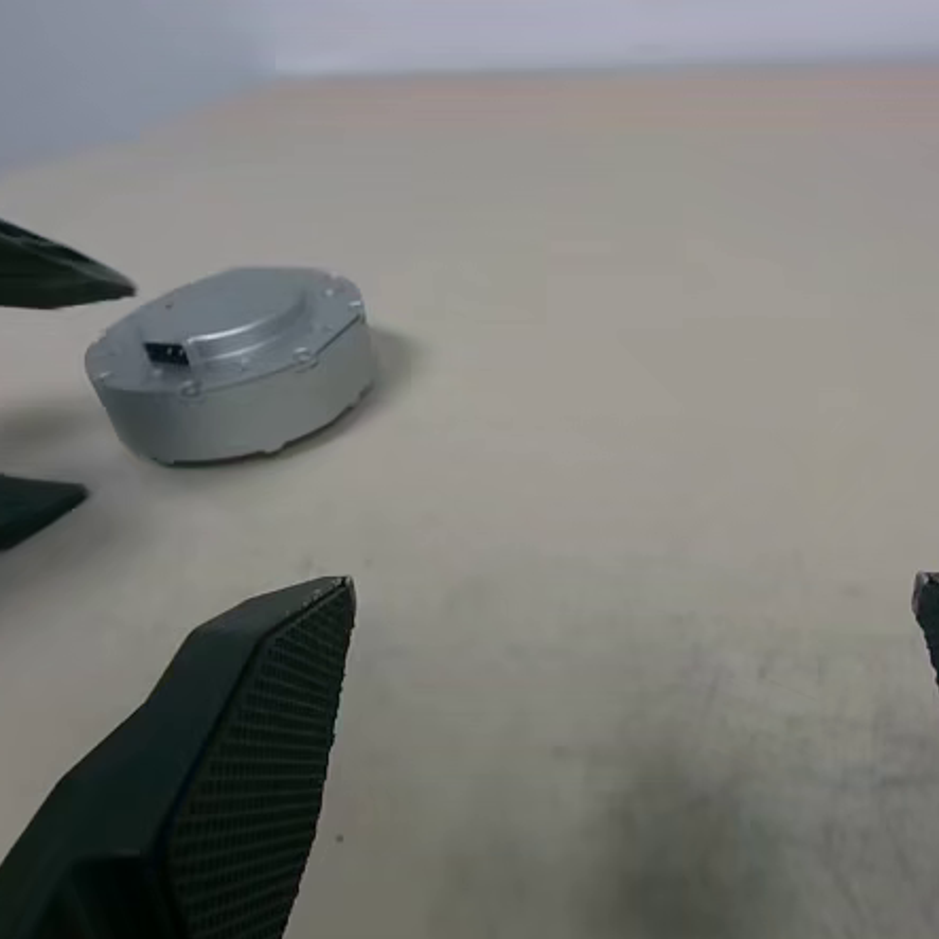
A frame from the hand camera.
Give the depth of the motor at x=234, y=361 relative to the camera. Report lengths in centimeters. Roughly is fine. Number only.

25

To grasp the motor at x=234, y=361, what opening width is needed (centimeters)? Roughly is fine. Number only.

9

